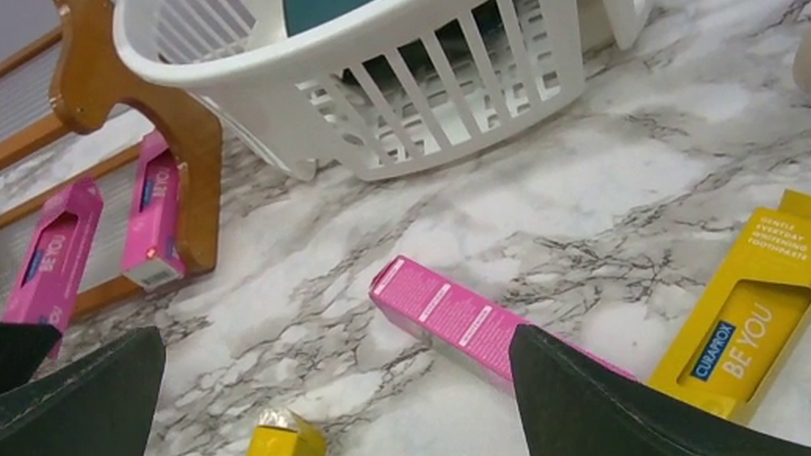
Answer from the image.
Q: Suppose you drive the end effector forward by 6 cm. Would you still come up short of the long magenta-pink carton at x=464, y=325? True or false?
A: True.
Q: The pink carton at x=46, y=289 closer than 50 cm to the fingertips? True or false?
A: True.
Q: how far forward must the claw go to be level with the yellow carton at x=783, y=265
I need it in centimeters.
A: 9.8
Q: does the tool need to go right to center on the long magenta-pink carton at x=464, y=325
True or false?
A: True.
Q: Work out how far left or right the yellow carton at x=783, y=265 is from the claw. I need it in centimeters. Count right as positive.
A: 20.5
